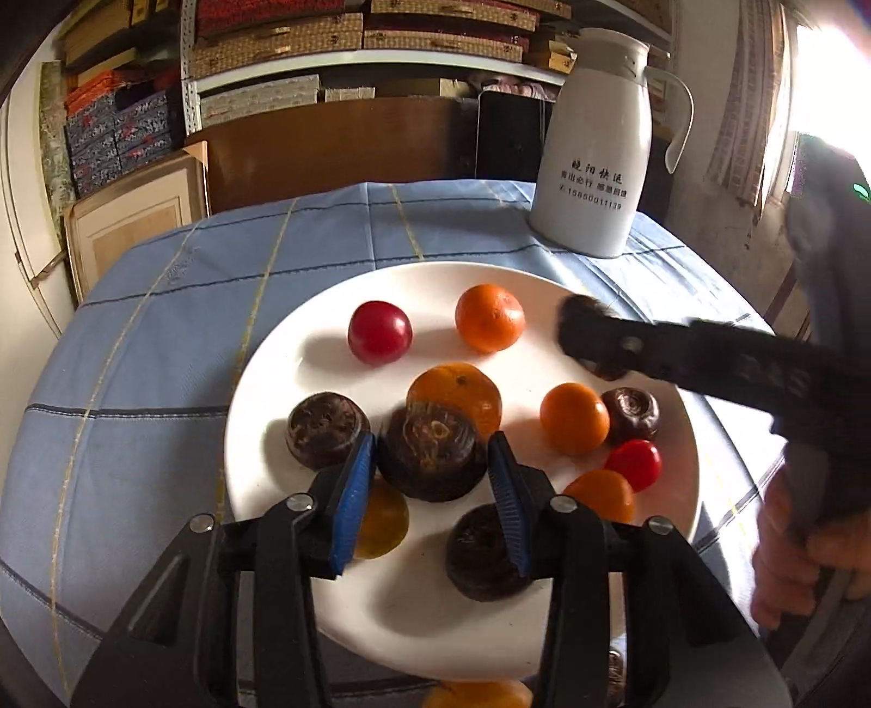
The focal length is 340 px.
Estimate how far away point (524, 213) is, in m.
0.441
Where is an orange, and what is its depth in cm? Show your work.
Position in the image: (490, 317)
Opposite edges: (473, 286), (504, 349)
Span in pixels = √((504 − 473)² + (349 − 286)²) = 70 px
True span ≈ 4.5 cm
Depth = focal length × true span / span in pixels = 340 × 4.5 / 70 = 21.9 cm
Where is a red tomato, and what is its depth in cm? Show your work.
Position in the image: (380, 333)
Opposite edges: (367, 301), (390, 363)
Span in pixels = √((390 − 367)² + (363 − 301)²) = 66 px
True span ≈ 3.9 cm
Depth = focal length × true span / span in pixels = 340 × 3.9 / 66 = 20.1 cm
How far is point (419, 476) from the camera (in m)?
0.108
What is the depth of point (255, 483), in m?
0.126
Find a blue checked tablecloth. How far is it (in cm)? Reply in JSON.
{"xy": [163, 337], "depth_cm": 22.9}
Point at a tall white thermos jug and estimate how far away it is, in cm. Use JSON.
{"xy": [594, 158], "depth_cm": 29.6}
